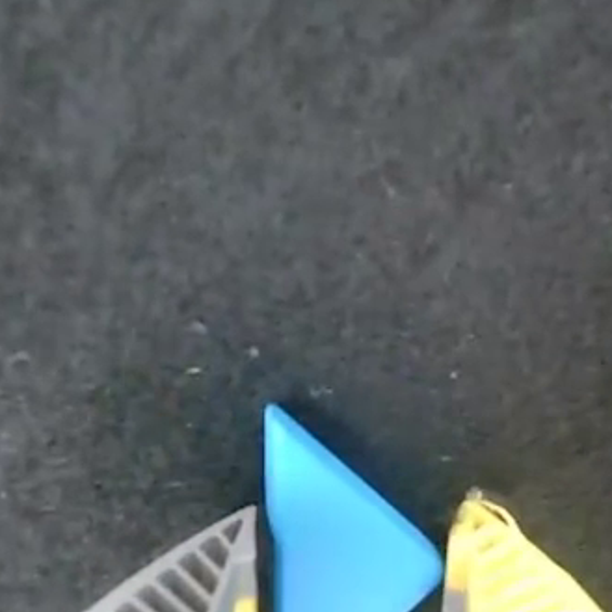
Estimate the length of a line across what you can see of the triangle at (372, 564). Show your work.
Real size ≈ 2.2 cm
Edge pixels: (272, 566), (441, 563)
Apparent size = √((441 − 272)² + (566 − 563)²) = 169 px
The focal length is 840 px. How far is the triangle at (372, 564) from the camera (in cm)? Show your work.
Distance = focal length × real size ÷ apparent size = 840 × 2.2 ÷ 169 = 10.9 cm
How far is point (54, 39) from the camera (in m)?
0.088
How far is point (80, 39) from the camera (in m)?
0.088
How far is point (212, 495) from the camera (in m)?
0.113
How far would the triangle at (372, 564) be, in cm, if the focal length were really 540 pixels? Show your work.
Distance = focal length × real size ÷ apparent size = 540 × 2.2 ÷ 169 = 7.0 cm
